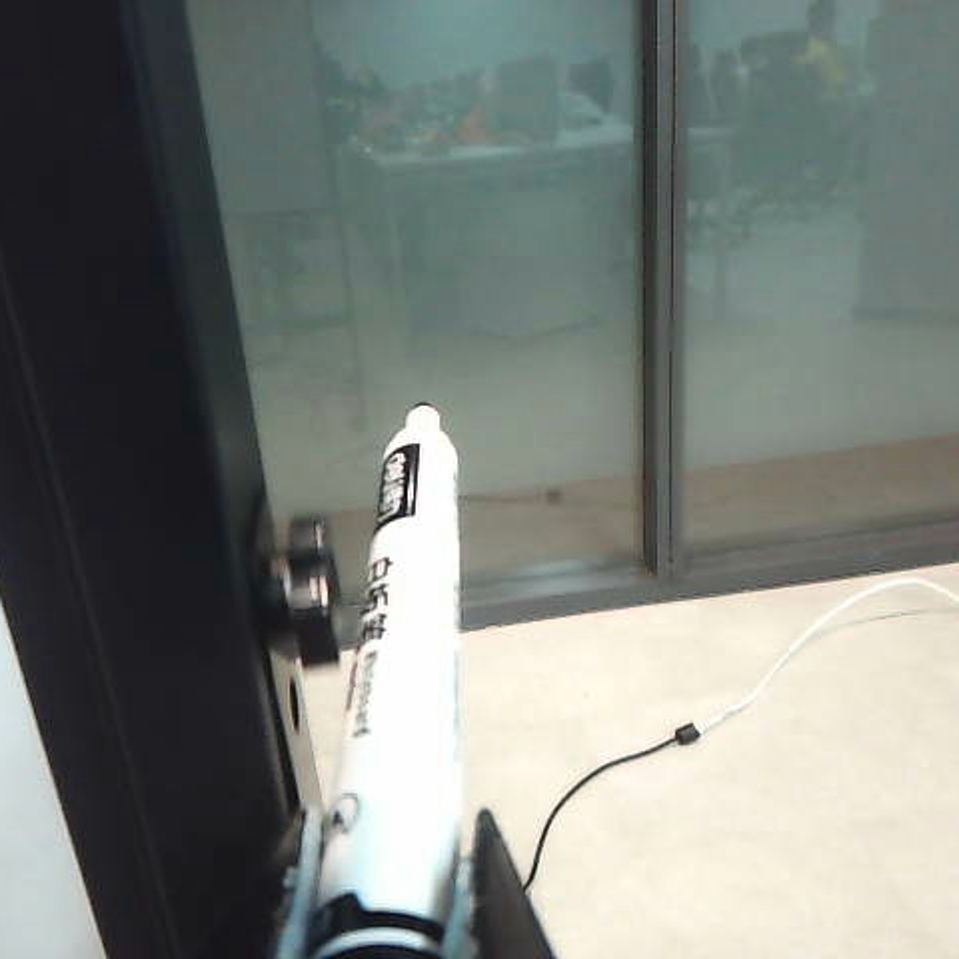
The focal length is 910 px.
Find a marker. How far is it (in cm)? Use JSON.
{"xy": [392, 820], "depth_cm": 9.4}
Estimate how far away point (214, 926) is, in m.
0.141
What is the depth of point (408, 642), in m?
0.125
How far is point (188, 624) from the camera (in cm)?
12.1
